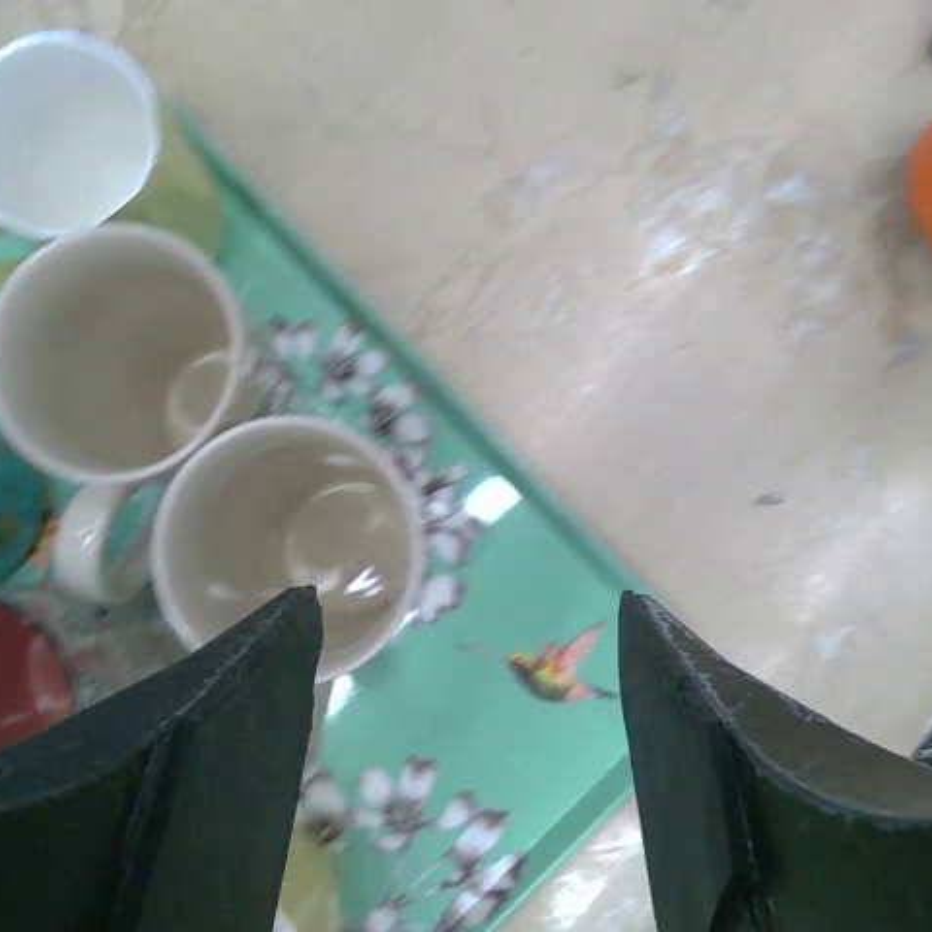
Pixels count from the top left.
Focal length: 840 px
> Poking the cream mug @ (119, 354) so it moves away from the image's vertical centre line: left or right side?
right
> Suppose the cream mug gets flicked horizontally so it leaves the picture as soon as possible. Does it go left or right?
left
